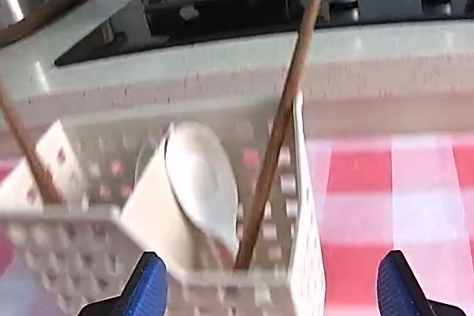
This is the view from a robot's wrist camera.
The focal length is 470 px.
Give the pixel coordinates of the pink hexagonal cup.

not in frame

Find the white spoon. Give the pixel, then the depth in inches.

(x=202, y=187), 9.7in

